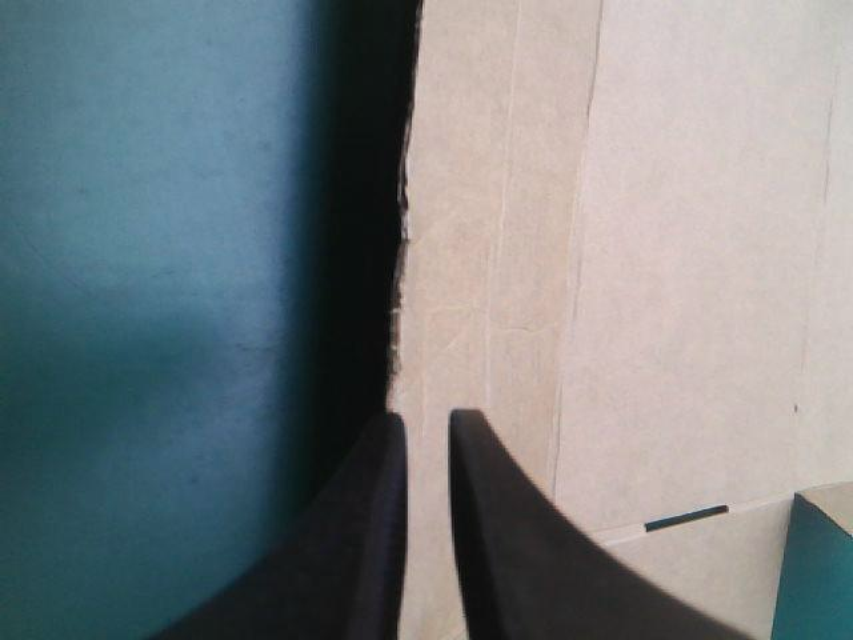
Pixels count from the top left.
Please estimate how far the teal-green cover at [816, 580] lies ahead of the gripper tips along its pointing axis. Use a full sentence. The approach-axis offset between the TCP and the teal-green cover at [816, 580] is 5.8 in.
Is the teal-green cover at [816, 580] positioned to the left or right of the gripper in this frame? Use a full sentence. To reach the teal-green cover at [816, 580], the hand has to go right.
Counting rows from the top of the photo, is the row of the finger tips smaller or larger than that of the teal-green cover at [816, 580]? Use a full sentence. The row number is smaller for the finger tips.
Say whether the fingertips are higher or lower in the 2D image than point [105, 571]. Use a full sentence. In the 2D image, the fingertips appear higher than point [105, 571].
